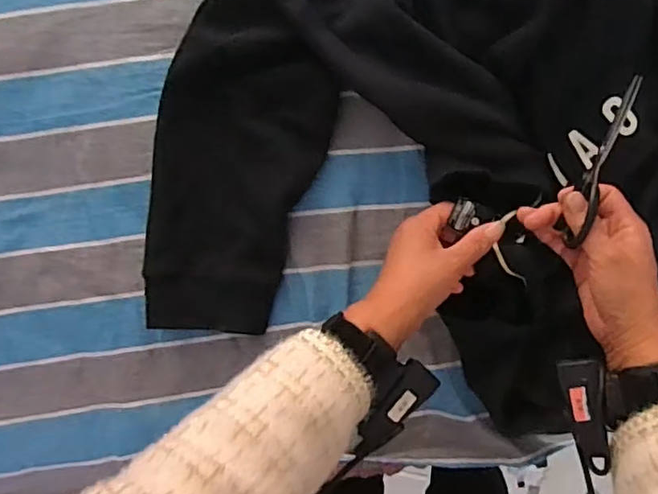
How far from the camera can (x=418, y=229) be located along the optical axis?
475 mm

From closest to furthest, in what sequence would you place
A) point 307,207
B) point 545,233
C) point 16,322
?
point 545,233 → point 307,207 → point 16,322

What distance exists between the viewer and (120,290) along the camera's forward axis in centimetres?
60.9

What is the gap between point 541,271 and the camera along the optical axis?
506 mm

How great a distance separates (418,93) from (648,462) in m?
0.34

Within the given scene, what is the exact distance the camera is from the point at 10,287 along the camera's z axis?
62.5cm

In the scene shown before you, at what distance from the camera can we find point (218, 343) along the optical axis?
0.61 meters

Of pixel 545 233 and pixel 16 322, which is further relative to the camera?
pixel 16 322

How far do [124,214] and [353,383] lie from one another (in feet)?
1.02

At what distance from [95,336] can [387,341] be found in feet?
1.03

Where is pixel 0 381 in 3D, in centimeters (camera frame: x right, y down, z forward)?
(-30.9, 12.9, 64.2)

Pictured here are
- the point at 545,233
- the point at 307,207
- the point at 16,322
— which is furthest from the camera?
the point at 16,322

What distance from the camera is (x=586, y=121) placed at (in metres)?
0.47

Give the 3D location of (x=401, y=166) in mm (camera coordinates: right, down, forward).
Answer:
(72, -77, 562)

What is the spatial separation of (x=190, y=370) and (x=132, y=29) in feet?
1.06

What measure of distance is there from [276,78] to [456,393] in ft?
1.10

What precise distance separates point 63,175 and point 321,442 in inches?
14.65

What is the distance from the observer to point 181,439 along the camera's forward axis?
14.89 inches

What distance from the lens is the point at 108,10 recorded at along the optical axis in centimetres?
57.4

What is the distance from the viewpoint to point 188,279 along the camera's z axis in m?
0.58

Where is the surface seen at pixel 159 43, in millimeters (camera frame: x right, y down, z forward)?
(-151, -189, 580)

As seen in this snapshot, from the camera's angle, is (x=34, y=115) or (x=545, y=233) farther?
(x=34, y=115)

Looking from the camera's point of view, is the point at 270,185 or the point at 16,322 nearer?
the point at 270,185
